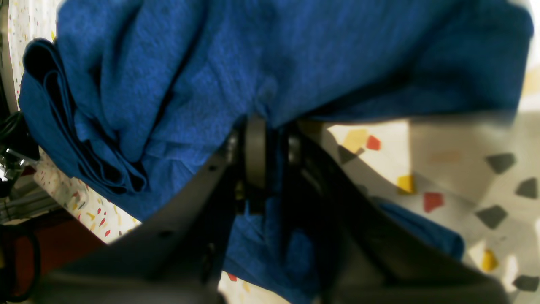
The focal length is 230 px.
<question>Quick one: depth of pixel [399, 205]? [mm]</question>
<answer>86</answer>
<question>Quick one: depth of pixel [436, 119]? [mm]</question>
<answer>70</answer>
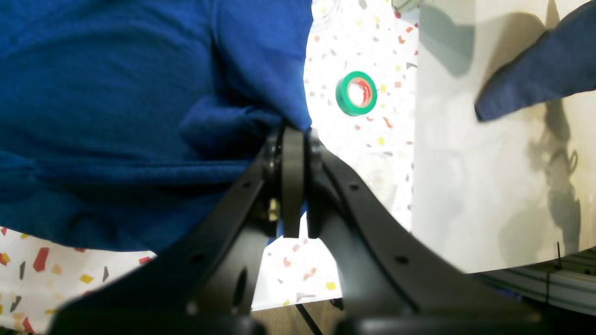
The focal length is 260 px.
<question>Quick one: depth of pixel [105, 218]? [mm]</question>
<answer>219</answer>
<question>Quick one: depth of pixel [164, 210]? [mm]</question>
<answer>234</answer>
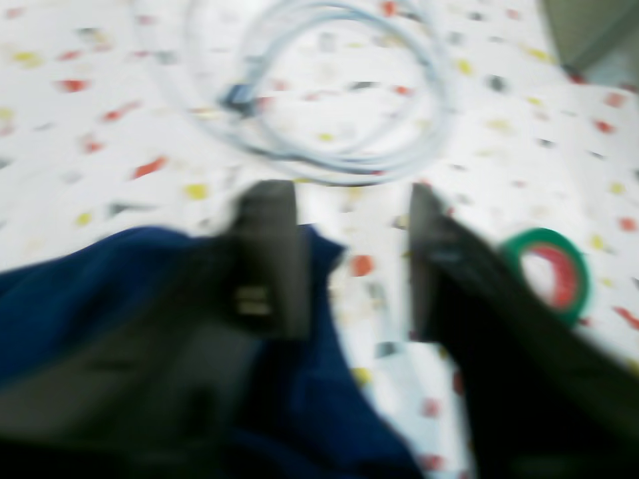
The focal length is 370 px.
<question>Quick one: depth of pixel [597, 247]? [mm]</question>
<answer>207</answer>
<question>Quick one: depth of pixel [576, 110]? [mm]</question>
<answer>226</answer>
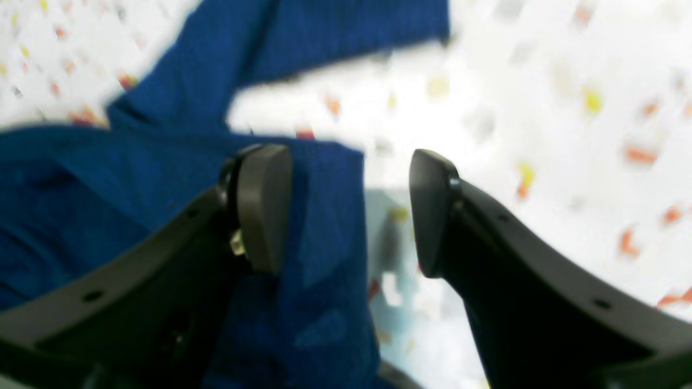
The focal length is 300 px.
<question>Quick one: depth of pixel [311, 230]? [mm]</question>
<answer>119</answer>
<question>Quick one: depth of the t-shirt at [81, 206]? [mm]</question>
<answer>176</answer>
